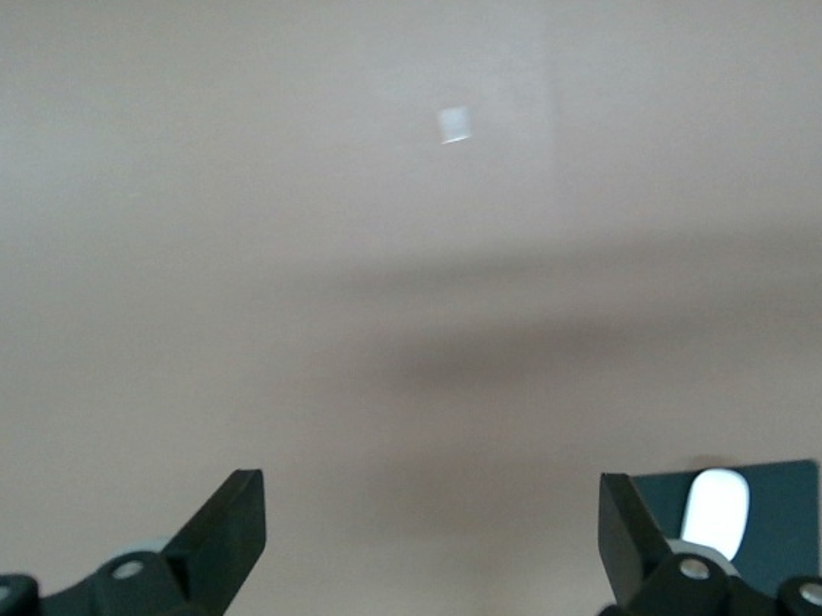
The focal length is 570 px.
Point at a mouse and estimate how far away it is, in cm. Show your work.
Pixel: (714, 511)
Endpoints: (685, 505), (745, 518)
Size in the image = √((745 − 685)² + (518 − 505)²) = 61 px
Physical size ≈ 6.3 cm
Distance = focal length × physical size / size in the image = 570 × 6.3 / 61 = 58.9 cm
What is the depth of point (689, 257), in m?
0.551
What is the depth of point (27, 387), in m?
0.606
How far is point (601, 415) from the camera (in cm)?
58.5
